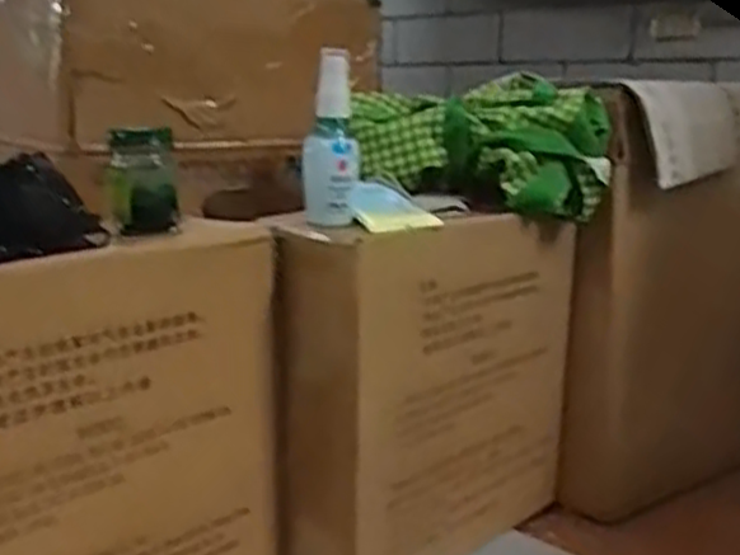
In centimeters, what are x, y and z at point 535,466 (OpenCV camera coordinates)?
(14.3, 16.4, 80.6)

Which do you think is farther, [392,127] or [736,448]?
[736,448]

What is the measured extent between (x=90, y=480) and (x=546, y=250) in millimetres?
414

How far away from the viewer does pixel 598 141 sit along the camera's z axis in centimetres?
73.5

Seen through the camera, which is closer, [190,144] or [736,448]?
[190,144]

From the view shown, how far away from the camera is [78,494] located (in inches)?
21.47

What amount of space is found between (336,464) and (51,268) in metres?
0.237

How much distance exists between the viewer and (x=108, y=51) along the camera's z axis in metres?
0.772

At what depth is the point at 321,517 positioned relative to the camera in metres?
0.664

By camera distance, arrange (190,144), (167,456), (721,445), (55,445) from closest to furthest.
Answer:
(55,445) < (167,456) < (190,144) < (721,445)

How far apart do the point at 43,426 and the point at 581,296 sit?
47.1 cm

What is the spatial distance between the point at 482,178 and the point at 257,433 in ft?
0.909

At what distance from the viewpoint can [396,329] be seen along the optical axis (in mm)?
636

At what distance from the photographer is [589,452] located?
2.733 ft

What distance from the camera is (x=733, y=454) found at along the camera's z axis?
0.949 m

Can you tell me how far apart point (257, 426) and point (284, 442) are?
0.036 metres

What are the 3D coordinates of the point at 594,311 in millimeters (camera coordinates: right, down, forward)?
(194, 30, 806)

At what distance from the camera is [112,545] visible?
567 mm

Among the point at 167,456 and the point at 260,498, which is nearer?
the point at 167,456

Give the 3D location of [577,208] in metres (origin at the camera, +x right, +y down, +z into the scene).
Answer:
(0.166, -0.055, 0.743)

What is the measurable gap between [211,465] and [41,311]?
0.168m

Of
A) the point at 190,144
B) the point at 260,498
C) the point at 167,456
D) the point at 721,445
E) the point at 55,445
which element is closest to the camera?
the point at 55,445

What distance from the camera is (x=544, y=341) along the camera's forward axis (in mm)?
782
